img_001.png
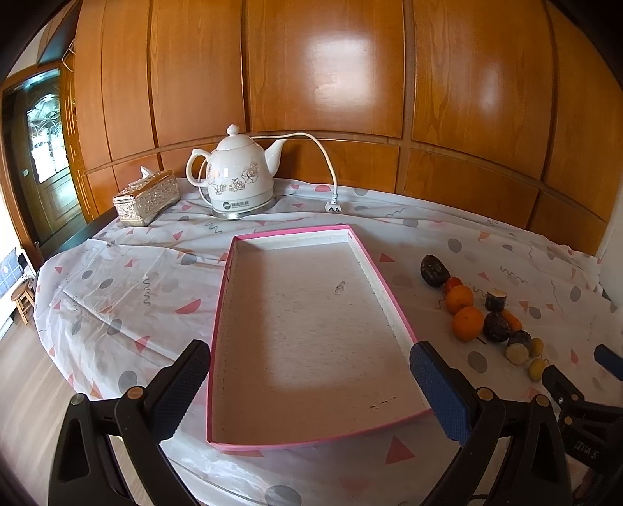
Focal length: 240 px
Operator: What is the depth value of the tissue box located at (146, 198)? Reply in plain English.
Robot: It's 0.481 metres away.
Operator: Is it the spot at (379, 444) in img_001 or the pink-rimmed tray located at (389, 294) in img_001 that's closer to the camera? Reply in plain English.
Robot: The spot at (379, 444) in img_001, by the look of it.
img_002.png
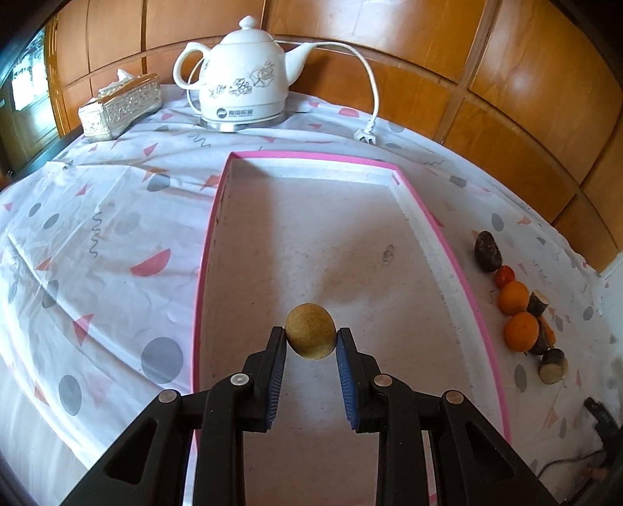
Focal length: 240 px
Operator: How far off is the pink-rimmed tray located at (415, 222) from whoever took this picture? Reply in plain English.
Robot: Looks like 0.220 metres.
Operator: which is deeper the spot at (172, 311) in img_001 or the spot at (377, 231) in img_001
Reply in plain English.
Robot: Looks like the spot at (377, 231) in img_001.
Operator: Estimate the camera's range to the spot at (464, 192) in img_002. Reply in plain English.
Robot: I'd say 0.287 metres.
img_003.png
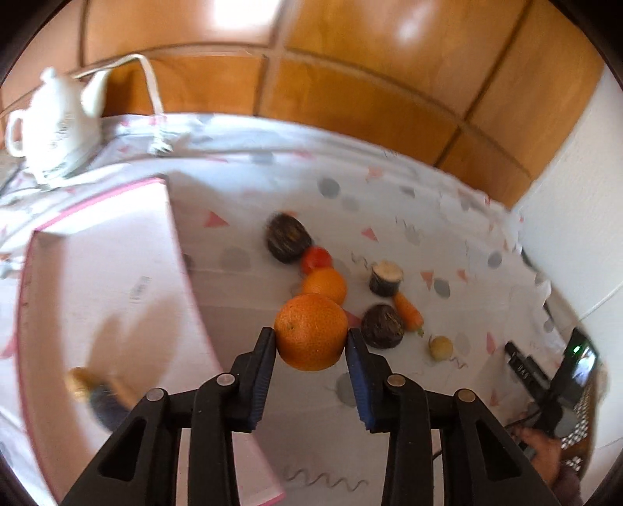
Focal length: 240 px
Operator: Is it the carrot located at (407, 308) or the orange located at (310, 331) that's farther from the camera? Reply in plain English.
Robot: Probably the carrot.
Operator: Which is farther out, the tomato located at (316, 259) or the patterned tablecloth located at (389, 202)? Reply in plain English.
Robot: It's the patterned tablecloth.
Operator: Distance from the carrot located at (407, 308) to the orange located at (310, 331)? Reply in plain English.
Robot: I get 0.154 metres.
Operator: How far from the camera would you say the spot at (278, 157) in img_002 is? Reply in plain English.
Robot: Around 0.225 metres.
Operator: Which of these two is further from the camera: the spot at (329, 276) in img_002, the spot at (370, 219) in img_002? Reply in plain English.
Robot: That's the spot at (370, 219) in img_002.
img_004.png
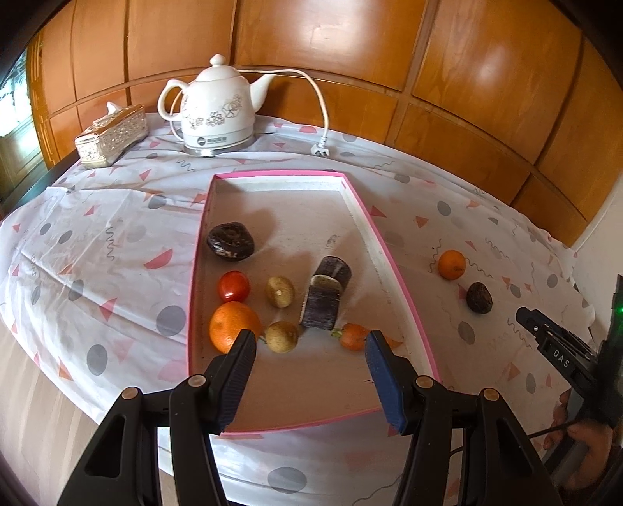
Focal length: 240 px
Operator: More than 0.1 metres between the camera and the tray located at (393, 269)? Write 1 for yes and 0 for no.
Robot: 1
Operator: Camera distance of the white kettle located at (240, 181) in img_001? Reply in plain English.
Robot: 0.436 metres.
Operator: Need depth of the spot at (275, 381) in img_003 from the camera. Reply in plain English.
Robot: 0.166 metres.
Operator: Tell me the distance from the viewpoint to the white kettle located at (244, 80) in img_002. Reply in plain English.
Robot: Roughly 0.244 metres from the viewpoint.
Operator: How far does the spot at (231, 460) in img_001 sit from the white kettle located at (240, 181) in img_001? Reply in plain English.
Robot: About 0.450 metres apart.
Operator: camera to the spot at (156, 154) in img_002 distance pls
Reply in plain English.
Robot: It's about 0.253 metres away.
